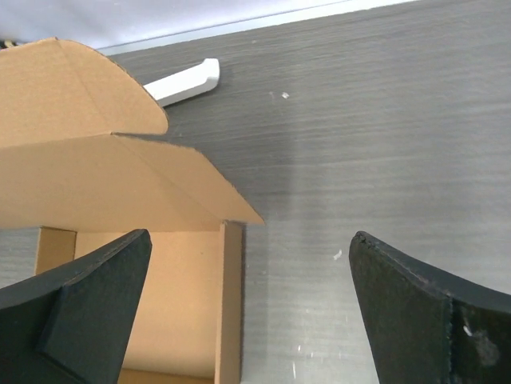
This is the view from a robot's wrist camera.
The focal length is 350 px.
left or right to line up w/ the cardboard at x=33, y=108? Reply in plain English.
The lateral correction needed for the cardboard at x=33, y=108 is to the left.
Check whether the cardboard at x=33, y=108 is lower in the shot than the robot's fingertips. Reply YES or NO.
NO.
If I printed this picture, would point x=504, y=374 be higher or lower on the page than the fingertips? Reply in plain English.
In the picture, point x=504, y=374 appears lower than the fingertips.
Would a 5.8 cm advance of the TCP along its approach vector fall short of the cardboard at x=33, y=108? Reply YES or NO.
YES.
